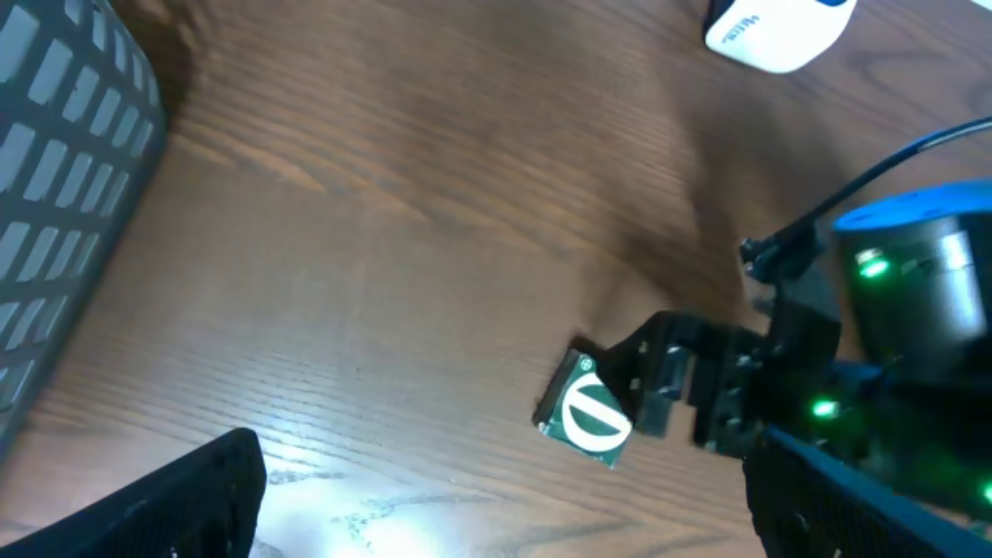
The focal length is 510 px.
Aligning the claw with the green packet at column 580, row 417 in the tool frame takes 5.6 centimeters to the right and 16.8 centimeters down.
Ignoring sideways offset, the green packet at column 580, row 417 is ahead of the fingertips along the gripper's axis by 20.3 centimeters.
